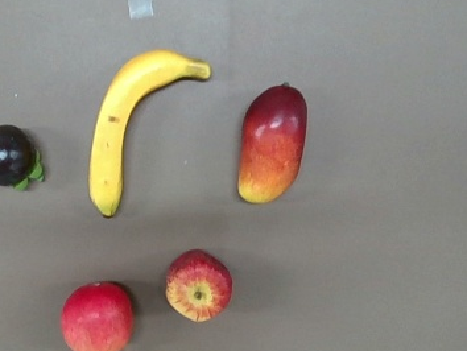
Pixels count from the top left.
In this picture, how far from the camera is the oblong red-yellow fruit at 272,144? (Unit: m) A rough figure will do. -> Approximately 0.49 metres
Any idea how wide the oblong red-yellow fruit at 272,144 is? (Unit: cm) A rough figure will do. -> Approximately 6 centimetres
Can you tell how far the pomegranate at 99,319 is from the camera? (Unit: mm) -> Approximately 521 millimetres
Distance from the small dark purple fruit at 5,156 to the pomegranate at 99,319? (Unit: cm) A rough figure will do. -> Approximately 19 centimetres
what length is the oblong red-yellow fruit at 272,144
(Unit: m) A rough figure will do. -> Approximately 0.11 metres
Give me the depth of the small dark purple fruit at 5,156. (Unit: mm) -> Approximately 505 millimetres
